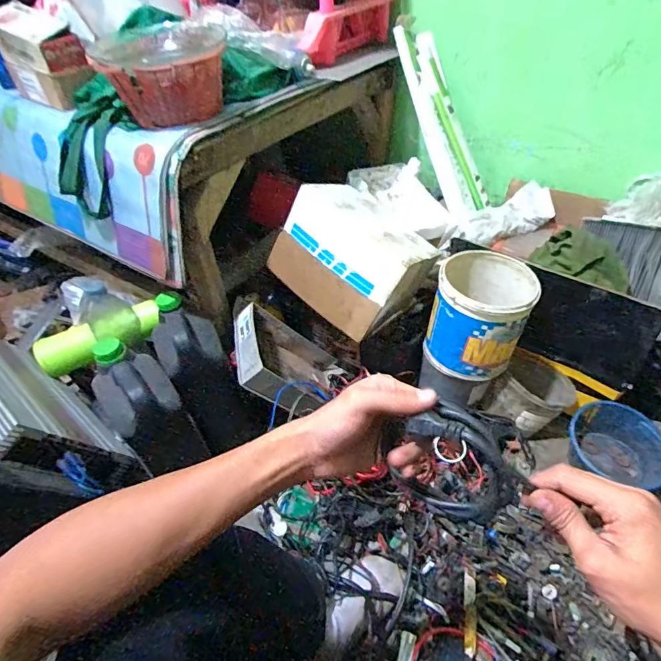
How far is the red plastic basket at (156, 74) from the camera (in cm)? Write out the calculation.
Opposite edges: (86, 52), (223, 52)
Physical span ≈ 22.6 cm
Apparent span = 223 - 86 = 137 px
Focal length ≈ 430 px
Distance from the camera = focal length × physical span / apparent span = 430 × 22.6 / 137 = 70.9 cm
